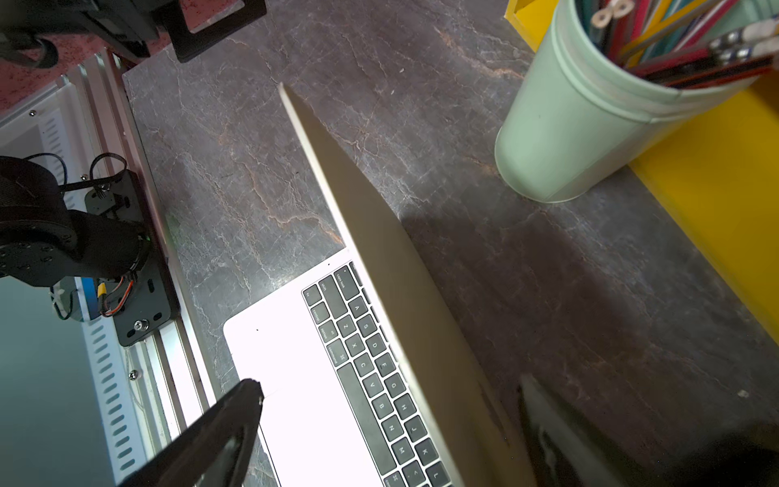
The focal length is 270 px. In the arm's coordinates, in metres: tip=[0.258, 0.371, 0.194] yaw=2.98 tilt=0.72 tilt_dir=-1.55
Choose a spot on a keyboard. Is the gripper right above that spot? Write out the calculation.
Keyboard: pixel (390, 423)
Where the gripper would land: (415, 339)
Offset right in the picture ~ -0.023 m
Offset up in the picture ~ -0.070 m
Picture right, in the arm's axes = (cos(yaw), sin(yaw)) = (cos(2.98), sin(2.98)) = (-0.987, 0.161)
Picture up, in the arm's axes = (-sin(yaw), cos(yaw)) = (-0.161, -0.987)
Move = offset right * picture right + offset up * picture up = -0.023 * (-0.987, 0.161) + (-0.070) * (-0.161, -0.987) = (0.034, 0.065) m
Target = tip + move = (0.258, 0.371) + (0.034, 0.065) = (0.292, 0.436) m
Length of the move = sqrt(0.034**2 + 0.065**2) = 0.073 m
Lined up (within 0.02 m)? 0.073 >= 0.02, so no
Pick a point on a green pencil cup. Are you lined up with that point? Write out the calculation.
Green pencil cup: pixel (588, 115)
Where the gripper would land: (415, 339)
Offset right in the picture ~ 0.113 m
Offset up in the picture ~ 0.132 m
Picture right, in the arm's axes = (cos(yaw), sin(yaw)) = (cos(2.98), sin(2.98)) = (-0.987, 0.161)
Picture up, in the arm's axes = (-sin(yaw), cos(yaw)) = (-0.161, -0.987)
Move = offset right * picture right + offset up * picture up = 0.113 * (-0.987, 0.161) + 0.132 * (-0.161, -0.987) = (-0.133, -0.112) m
Target = tip + move = (0.258, 0.371) + (-0.133, -0.112) = (0.125, 0.259) m
Length of the move = sqrt((-0.133)**2 + (-0.112)**2) = 0.174 m
Lined up (within 0.02 m)? 0.174 >= 0.02, so no
